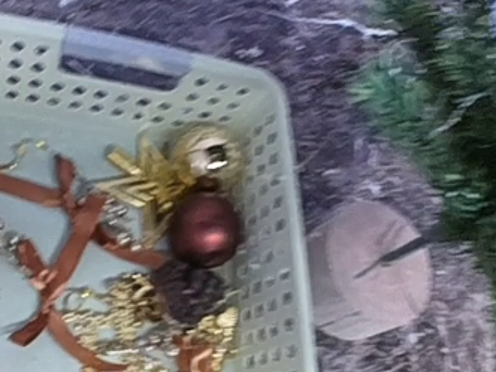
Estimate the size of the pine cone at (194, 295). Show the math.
Real size ≈ 3.7 cm
Edges: (176, 261), (205, 315)
Apparent size = √((205 - 176)² + (315 - 261)²) = 61 px
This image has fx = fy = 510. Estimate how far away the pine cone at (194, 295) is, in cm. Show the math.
Distance from the camera = focal length · real size / apparent size = 510 · 3.7 / 61 = 30.9 cm
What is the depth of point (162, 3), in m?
0.442
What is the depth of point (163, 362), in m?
0.299
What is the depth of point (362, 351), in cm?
36.7
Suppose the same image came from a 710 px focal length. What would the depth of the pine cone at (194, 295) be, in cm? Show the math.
Distance from the camera = focal length · real size / apparent size = 710 · 3.7 / 61 = 43.1 cm
